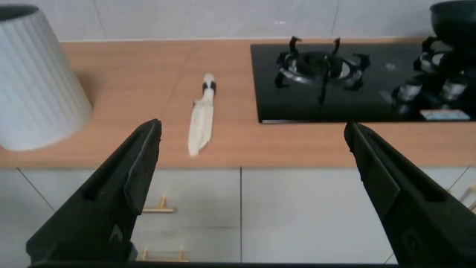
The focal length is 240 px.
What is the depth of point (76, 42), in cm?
88.1
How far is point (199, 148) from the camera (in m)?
0.435
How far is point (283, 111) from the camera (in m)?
0.529
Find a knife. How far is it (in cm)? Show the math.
Position in the image: (201, 118)
Edges: (191, 114), (213, 116)
Apparent span = √((213 - 191)² + (116 - 114)²) = 22 px
Physical span ≈ 4.6 cm
Distance from the camera = focal length × physical span / apparent span = 240 × 4.6 / 22 = 50.2 cm
